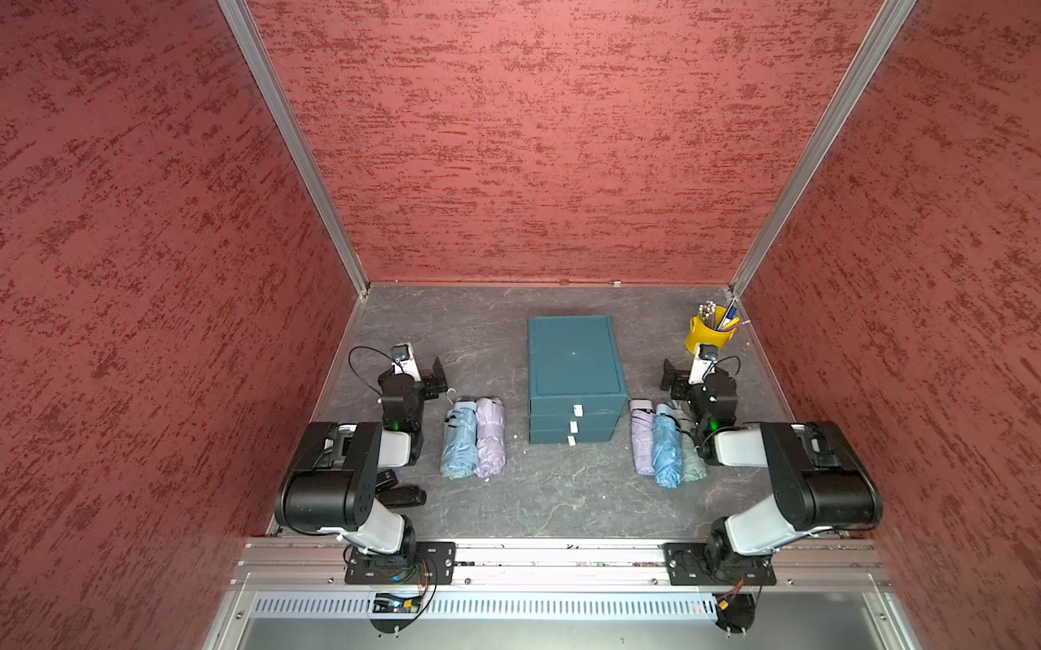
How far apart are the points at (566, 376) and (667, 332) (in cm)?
48.7
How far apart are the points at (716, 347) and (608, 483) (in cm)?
37.3
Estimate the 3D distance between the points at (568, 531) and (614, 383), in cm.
31.9
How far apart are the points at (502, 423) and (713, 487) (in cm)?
48.5
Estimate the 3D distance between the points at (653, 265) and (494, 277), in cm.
50.0
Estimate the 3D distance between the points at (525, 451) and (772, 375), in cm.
73.2
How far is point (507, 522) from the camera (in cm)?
80.7
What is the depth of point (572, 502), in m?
0.832
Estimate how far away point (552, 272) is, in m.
1.242
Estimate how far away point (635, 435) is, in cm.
90.1
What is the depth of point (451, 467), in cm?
81.2
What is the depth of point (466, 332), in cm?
111.7
